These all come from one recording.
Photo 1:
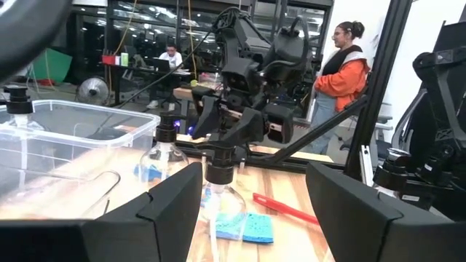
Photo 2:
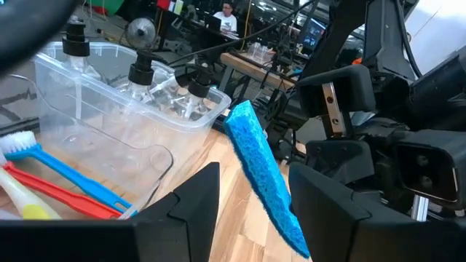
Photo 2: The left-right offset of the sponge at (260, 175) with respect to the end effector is 0.4 cm to the right.
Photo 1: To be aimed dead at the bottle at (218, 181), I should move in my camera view down.
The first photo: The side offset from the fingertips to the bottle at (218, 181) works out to 2.7 cm to the left.
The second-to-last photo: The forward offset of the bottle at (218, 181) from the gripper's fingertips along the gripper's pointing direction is 11.0 cm.
